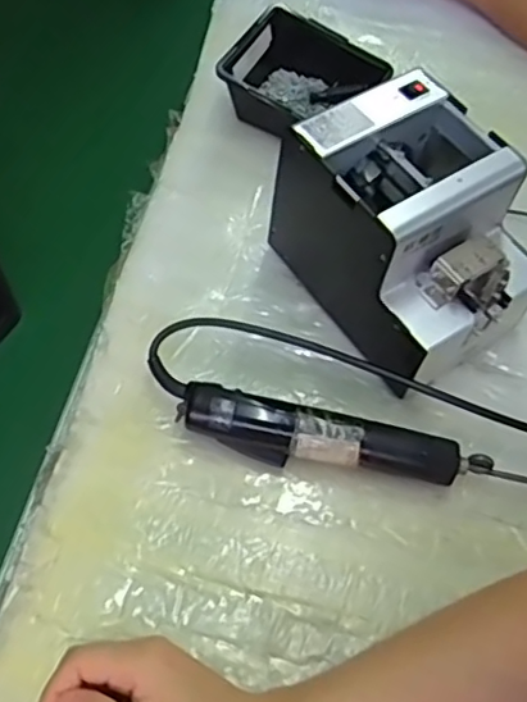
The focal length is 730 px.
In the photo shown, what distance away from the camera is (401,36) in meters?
0.80

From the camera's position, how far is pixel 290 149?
1.746 ft

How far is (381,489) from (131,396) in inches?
7.95

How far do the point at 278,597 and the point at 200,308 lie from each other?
240 mm

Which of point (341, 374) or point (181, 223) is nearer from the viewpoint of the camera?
point (341, 374)

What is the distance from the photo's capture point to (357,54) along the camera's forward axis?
0.71m

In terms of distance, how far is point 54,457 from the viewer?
1.777ft

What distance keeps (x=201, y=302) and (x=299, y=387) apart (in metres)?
0.11

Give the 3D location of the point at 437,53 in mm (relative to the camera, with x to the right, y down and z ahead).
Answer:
(188, -321, 790)

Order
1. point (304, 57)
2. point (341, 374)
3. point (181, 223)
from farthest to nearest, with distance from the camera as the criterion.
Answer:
point (304, 57), point (181, 223), point (341, 374)

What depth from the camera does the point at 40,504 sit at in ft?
1.70

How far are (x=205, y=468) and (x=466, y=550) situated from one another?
0.19 meters

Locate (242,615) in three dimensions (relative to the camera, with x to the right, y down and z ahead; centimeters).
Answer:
(-1.4, 17.5, 48.7)

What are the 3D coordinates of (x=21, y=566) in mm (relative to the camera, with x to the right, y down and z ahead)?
(-165, 147, 496)

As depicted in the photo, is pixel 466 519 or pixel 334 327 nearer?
pixel 466 519

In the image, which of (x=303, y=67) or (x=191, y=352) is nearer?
(x=191, y=352)

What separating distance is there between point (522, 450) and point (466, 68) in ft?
1.42

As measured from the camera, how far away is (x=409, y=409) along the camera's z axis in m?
0.57

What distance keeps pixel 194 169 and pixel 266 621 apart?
1.345ft

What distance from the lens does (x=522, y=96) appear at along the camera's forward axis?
0.77 meters

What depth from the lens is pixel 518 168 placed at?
0.52m

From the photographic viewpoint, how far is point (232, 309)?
61.3 centimetres

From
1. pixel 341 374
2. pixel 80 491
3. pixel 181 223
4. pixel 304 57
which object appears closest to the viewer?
pixel 80 491
